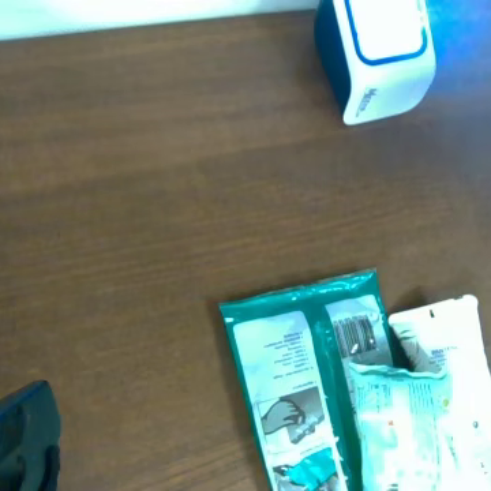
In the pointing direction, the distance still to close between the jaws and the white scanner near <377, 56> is 353 mm.
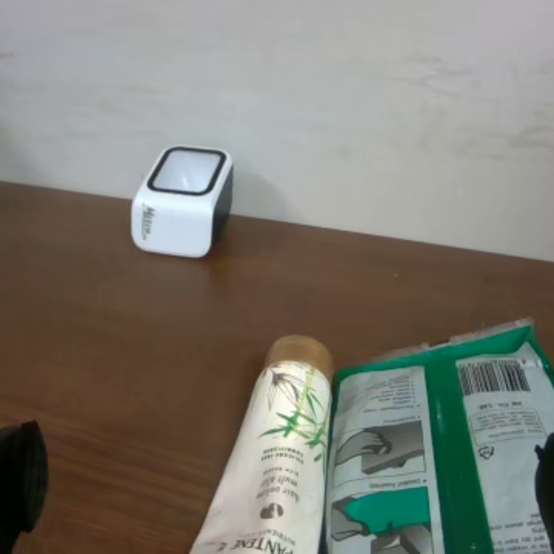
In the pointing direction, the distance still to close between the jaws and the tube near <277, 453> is 131 mm.
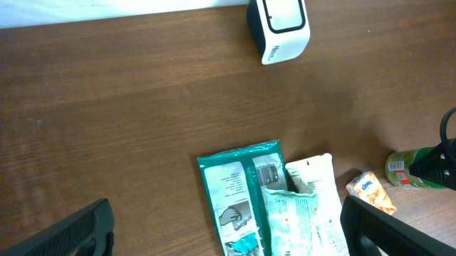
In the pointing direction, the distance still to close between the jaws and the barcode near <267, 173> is 235 mm.
